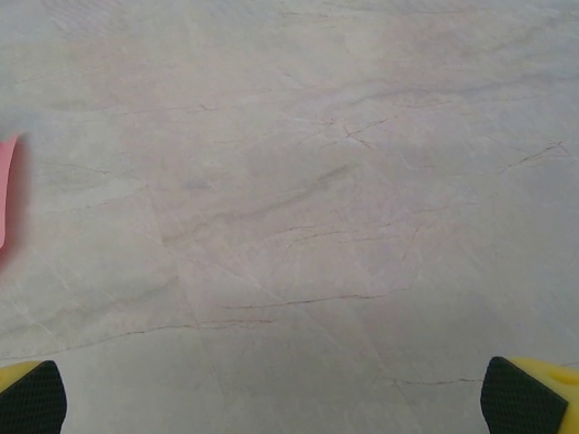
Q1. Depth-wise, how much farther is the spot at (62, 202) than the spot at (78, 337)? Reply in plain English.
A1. Estimated 2 inches.

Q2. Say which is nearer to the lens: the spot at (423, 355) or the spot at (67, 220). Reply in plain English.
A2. Closer: the spot at (423, 355)

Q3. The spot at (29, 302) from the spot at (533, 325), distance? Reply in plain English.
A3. They're about 8 inches apart.

